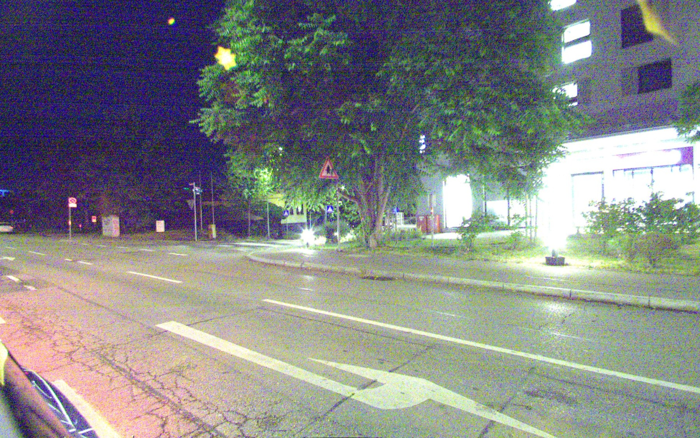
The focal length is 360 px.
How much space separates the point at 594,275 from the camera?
7285mm

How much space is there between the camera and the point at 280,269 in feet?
33.9

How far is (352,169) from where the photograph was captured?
41.3 ft

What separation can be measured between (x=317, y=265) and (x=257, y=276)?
1.73 m

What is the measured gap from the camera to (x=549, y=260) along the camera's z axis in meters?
9.15

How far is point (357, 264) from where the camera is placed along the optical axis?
386 inches

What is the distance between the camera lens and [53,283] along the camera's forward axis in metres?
8.50

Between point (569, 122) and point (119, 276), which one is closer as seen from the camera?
point (569, 122)

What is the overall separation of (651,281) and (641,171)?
13.6m

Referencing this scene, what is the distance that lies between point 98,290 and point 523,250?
1125cm

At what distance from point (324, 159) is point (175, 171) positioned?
22.3m

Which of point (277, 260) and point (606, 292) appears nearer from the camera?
point (606, 292)

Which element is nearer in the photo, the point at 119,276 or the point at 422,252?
the point at 119,276

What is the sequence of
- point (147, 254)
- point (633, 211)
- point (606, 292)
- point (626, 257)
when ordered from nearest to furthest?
point (606, 292) → point (626, 257) → point (633, 211) → point (147, 254)

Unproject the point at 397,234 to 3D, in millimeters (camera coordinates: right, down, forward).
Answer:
(2950, 925, 20254)

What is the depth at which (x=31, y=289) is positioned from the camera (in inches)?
310

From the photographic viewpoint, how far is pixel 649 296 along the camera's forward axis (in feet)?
18.3

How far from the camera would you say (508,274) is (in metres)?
7.64

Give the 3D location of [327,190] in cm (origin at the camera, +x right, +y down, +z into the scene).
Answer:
(-58, -92, 1255)

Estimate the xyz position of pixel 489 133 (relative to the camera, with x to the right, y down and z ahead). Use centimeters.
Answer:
(343, -193, 861)

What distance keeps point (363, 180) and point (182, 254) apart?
8.47 metres

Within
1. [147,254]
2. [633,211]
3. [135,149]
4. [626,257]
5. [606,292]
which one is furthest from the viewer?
[135,149]

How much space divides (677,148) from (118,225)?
35.6m
